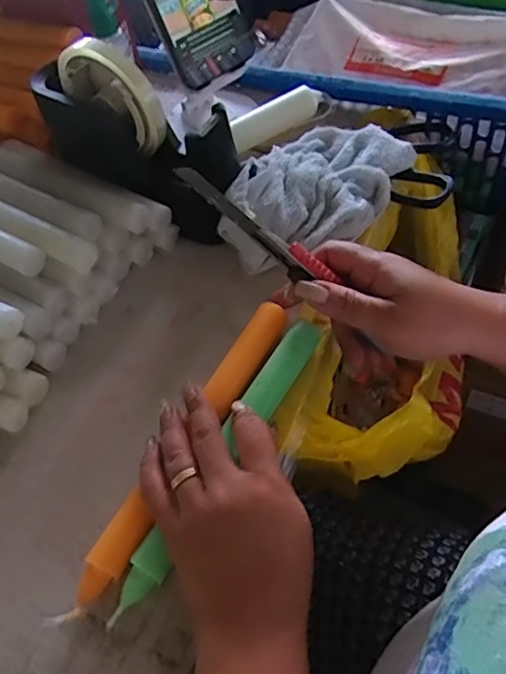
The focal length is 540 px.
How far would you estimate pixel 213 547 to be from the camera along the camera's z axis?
0.273 meters

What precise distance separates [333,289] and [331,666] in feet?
0.886

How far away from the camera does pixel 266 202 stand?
411mm

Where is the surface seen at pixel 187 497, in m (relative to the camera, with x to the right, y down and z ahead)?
(-0.035, 0.087, 0.291)

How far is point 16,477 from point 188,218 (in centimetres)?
23.8

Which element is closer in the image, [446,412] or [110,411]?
[110,411]

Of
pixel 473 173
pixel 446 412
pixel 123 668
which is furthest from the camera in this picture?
pixel 473 173

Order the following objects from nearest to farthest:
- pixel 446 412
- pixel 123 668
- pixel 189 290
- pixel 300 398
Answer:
pixel 123 668
pixel 300 398
pixel 189 290
pixel 446 412

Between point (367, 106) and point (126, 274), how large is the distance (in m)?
0.280

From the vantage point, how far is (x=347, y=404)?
52.1cm

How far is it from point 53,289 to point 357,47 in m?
0.441

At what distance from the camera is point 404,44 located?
59.5cm

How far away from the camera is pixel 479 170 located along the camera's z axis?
54.6 cm

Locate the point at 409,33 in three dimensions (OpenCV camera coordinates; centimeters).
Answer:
(17.4, -33.8, 60.1)

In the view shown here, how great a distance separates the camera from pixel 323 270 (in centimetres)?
34.6

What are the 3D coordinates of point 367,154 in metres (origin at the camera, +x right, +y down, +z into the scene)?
(0.095, -0.151, 0.448)

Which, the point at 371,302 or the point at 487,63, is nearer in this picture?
the point at 371,302

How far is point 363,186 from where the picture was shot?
17.26 inches

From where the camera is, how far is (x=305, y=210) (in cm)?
41.8

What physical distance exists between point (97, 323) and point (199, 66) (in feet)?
0.779

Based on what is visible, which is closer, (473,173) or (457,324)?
(457,324)

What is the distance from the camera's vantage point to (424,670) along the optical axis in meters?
0.243

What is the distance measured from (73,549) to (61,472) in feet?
0.173
